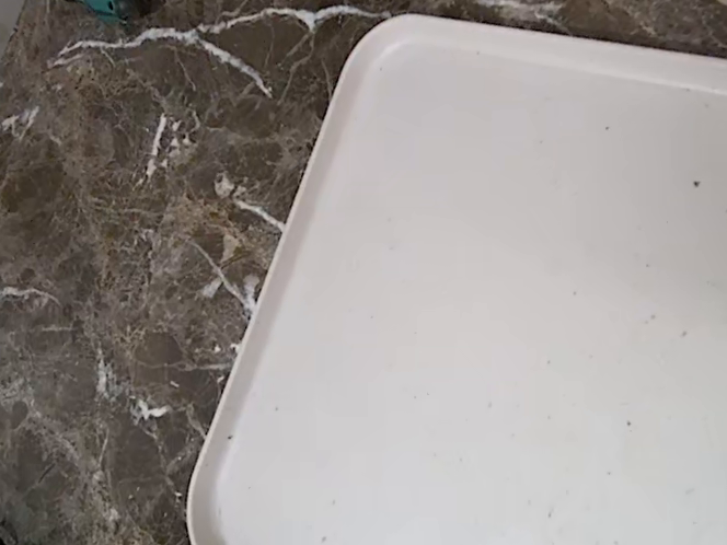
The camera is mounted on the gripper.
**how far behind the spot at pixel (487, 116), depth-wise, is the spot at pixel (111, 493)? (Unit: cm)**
10.2

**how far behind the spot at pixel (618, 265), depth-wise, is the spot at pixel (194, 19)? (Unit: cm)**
19.8

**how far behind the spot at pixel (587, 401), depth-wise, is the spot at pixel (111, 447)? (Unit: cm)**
16.2

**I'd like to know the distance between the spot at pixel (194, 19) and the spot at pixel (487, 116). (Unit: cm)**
23.8

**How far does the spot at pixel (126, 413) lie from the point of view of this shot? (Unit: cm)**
44.1

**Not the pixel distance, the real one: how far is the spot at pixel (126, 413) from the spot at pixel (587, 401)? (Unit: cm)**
27.2

